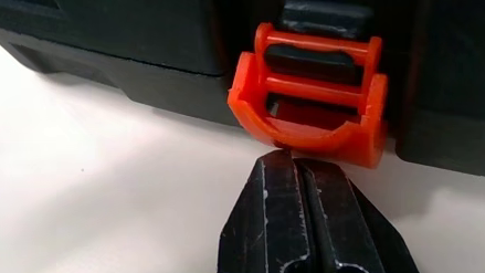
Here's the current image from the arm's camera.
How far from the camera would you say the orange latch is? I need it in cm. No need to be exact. approximately 9 centimetres
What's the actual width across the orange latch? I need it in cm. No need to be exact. approximately 3 centimetres
